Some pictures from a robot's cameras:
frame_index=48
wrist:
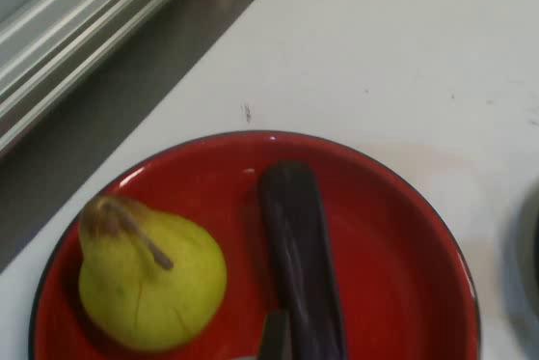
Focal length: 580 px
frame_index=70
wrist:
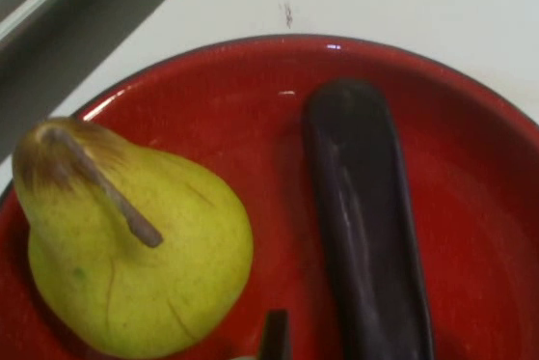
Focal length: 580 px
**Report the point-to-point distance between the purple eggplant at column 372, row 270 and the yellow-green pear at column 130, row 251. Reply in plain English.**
The distance is about 8.7 centimeters.

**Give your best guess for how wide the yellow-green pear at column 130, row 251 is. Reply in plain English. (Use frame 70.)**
Around 7.4 centimeters, I'd say.

